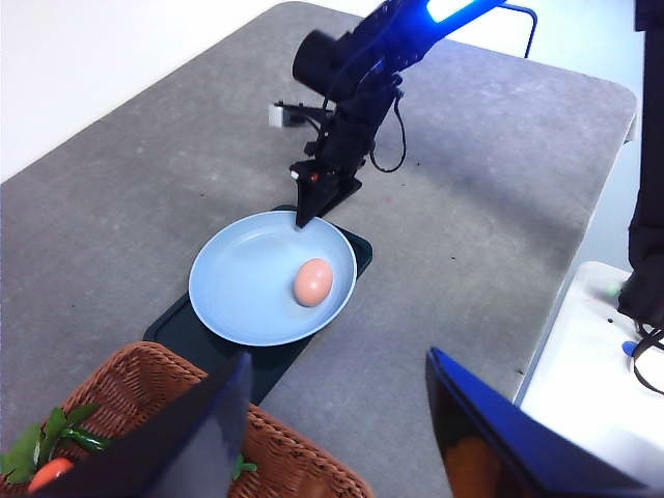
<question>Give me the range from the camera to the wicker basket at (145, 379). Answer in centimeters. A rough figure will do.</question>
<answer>The depth is 48 cm.</answer>
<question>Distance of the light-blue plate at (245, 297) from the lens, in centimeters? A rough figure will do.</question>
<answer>Close to 58 cm.</answer>
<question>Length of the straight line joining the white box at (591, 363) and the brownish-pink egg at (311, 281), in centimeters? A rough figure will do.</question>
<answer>~32 cm</answer>
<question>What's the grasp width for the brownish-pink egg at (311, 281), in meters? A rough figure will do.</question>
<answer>I'd say 0.04 m.</answer>
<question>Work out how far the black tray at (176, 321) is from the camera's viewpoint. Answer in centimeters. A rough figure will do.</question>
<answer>The depth is 56 cm.</answer>
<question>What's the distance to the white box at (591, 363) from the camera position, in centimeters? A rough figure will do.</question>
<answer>It's about 52 cm away.</answer>
